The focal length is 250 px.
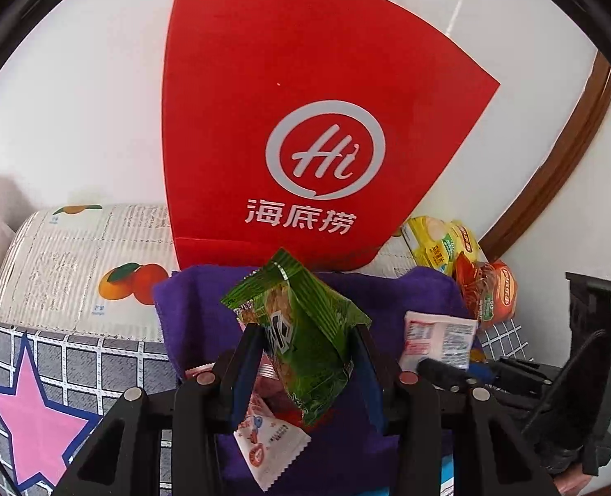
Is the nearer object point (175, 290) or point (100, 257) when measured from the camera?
point (175, 290)

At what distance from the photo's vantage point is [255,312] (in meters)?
0.117

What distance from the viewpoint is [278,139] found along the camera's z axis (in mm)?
152

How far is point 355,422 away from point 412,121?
256 mm

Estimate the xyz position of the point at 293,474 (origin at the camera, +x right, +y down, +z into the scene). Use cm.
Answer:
(-1.0, 18.6, 14.5)

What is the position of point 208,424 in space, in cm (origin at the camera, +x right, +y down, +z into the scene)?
(-2.8, 5.0, 5.6)

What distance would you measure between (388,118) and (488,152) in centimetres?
33.8

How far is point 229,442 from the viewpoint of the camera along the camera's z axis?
15.2cm

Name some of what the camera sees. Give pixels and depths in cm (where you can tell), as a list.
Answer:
- green snack packet (302, 326): 9.6 cm
- white-and-red packet (269, 445)
- orange-print box (85, 260)
- purple cloth (196, 305): 20.0 cm

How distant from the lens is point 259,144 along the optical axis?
15.3cm

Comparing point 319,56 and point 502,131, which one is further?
point 502,131

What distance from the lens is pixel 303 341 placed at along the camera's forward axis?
0.315 feet

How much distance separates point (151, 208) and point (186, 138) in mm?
193

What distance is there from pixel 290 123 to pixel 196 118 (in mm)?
58

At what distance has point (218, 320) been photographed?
0.691 ft

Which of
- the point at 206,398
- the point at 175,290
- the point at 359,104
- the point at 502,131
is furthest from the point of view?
the point at 502,131

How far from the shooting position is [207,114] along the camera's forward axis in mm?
129

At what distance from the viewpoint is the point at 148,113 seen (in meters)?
0.203
